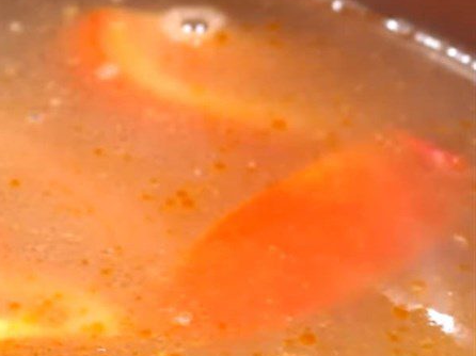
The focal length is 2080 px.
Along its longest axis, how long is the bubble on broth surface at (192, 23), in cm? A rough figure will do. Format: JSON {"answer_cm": 1}
